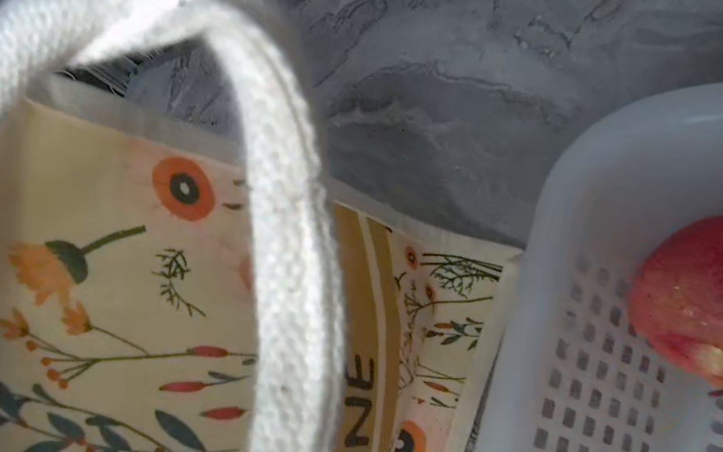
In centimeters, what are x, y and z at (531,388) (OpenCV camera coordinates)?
(5.8, 5.6, 20.9)

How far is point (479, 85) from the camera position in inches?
15.72

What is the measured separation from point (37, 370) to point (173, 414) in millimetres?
47

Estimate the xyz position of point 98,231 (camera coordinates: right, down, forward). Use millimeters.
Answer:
(-81, 1, 155)

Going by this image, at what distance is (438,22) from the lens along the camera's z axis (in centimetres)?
43.9

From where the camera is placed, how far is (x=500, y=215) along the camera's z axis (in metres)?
0.355

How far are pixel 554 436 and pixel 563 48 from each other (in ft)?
0.777

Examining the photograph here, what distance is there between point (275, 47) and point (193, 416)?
0.126 meters

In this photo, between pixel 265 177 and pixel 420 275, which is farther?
pixel 420 275

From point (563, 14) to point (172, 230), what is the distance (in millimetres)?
299

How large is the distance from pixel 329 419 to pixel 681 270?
0.593ft

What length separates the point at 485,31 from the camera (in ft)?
1.354

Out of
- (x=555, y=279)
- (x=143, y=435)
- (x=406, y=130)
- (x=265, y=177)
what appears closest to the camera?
(x=265, y=177)

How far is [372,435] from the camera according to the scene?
0.891 ft

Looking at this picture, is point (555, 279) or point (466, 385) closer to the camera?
point (555, 279)

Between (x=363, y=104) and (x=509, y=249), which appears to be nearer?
(x=509, y=249)

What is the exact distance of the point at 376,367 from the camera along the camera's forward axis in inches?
10.87

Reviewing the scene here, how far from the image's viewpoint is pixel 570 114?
0.356 m

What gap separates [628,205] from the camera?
0.233m

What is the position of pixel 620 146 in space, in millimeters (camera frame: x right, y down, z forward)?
(86, -24, 222)

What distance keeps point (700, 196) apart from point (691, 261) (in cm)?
2.6

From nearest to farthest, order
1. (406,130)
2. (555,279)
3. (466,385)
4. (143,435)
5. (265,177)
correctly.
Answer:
(265,177) < (143,435) < (555,279) < (466,385) < (406,130)

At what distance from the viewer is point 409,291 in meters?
0.316
